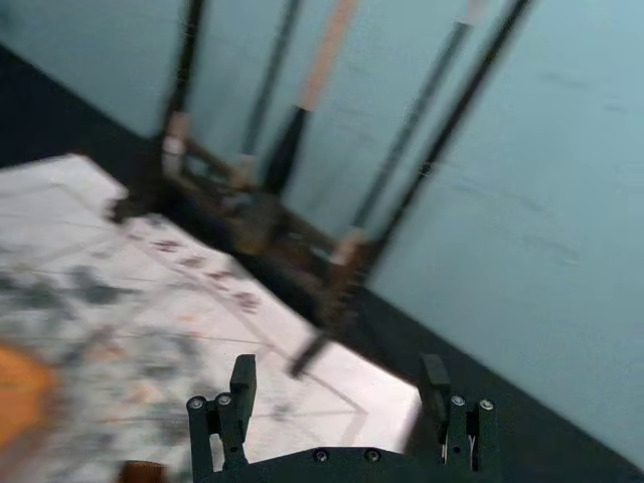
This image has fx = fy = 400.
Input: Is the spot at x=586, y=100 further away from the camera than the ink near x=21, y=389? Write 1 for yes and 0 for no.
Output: 1
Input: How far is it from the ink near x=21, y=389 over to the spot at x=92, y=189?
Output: It comes to 25.6 centimetres.
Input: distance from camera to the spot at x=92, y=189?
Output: About 44.0 centimetres from the camera.
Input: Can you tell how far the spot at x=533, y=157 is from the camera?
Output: It's 36.1 centimetres away.
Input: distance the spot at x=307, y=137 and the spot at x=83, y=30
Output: That's roughly 38.8 centimetres.
